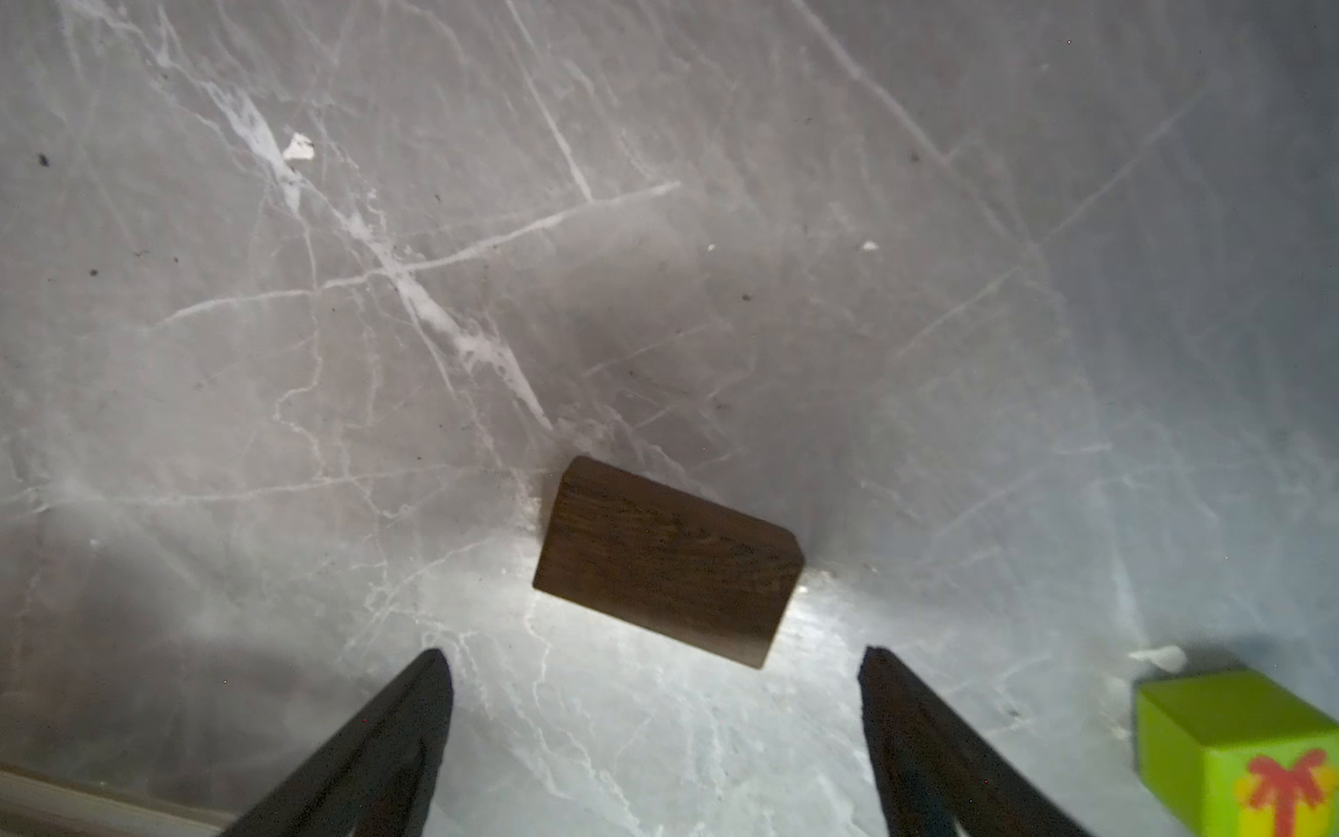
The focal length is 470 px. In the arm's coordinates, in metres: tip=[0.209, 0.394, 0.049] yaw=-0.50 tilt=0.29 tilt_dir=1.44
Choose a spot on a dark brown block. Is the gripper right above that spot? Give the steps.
Dark brown block: at (667, 559)
Where the gripper would land: (658, 611)
Offset right in the picture ~ 0.002 m
Offset up in the picture ~ 0.013 m
Picture right, in the arm's axes = (cos(yaw), sin(yaw)) = (cos(-0.50), sin(-0.50)) = (0.878, -0.479)
Picture up, in the arm's axes = (-sin(yaw), cos(yaw)) = (0.479, 0.878)
Move = offset right * picture right + offset up * picture up = 0.002 * (0.878, -0.479) + 0.013 * (0.479, 0.878) = (0.008, 0.010) m
Target = tip + move = (0.209, 0.394) + (0.008, 0.010) = (0.217, 0.404) m
Length of the move = sqrt(0.008**2 + 0.010**2) = 0.013 m
Lined up (within 0.02 m)? 0.013 < 0.02, so yes
